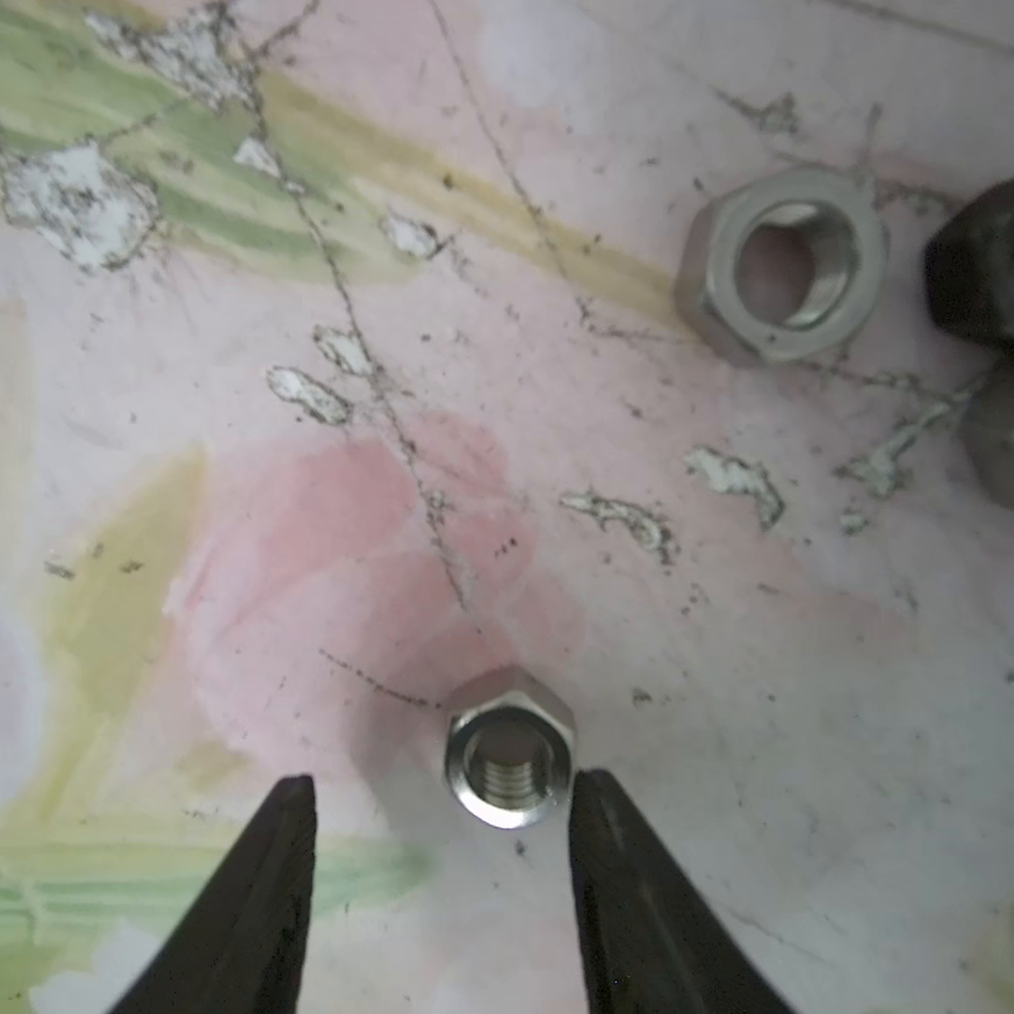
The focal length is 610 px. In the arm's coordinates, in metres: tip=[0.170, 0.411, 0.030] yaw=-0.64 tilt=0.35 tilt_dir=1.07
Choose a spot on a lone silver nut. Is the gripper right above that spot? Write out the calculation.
Lone silver nut: at (509, 746)
Spot straight below the gripper: (442, 784)
Gap right in the image ≈ 0.011 m
Gap up in the image ≈ 0.004 m
Image right, in the arm's axes = (cos(yaw), sin(yaw)) = (cos(-0.64), sin(-0.64)) = (0.802, -0.597)
Image up, in the arm's axes = (-sin(yaw), cos(yaw)) = (0.597, 0.802)
Move = gap right × image right + gap up × image up = 0.011 × (0.802, -0.597) + 0.004 × (0.597, 0.802) = (0.011, -0.003) m
Target = tip + move = (0.170, 0.411) + (0.011, -0.003) = (0.181, 0.408) m
Length of the move = √(0.011² + (-0.003)²) = 0.011 m
Lined up (within 0.02 m)? 0.011 < 0.02, so yes
